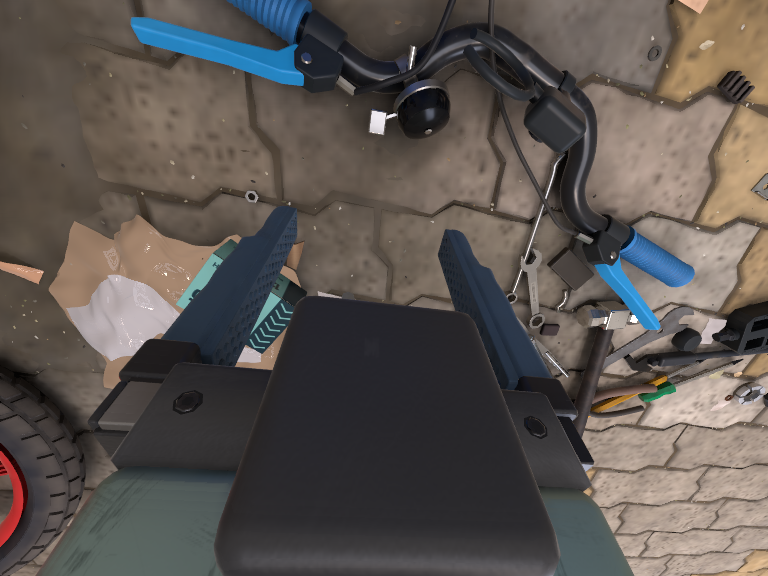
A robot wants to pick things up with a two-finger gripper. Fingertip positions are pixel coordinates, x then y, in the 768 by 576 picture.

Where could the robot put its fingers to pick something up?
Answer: [[714, 107], [749, 66]]

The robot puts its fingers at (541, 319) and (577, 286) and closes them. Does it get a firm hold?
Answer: No

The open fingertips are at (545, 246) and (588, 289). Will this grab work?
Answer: Yes

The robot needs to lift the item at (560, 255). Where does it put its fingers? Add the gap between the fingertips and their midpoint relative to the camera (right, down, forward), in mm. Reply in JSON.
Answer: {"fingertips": [[551, 283], [586, 252]], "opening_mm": 50, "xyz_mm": [214, -23, 349]}

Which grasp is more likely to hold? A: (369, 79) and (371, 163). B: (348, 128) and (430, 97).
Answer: A

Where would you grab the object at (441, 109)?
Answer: [[386, 160], [391, 59]]

